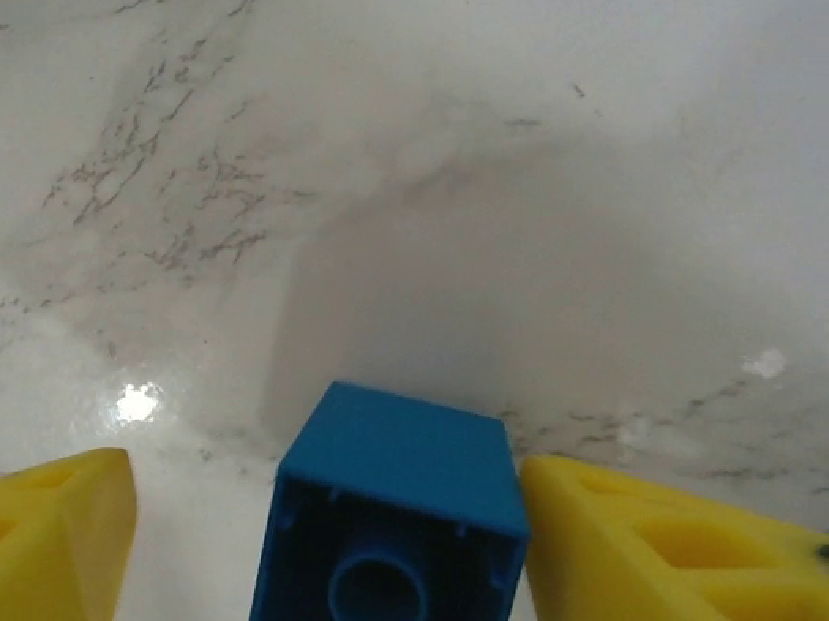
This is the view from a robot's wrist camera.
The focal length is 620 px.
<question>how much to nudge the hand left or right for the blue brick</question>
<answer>Approximately 9 mm right.</answer>
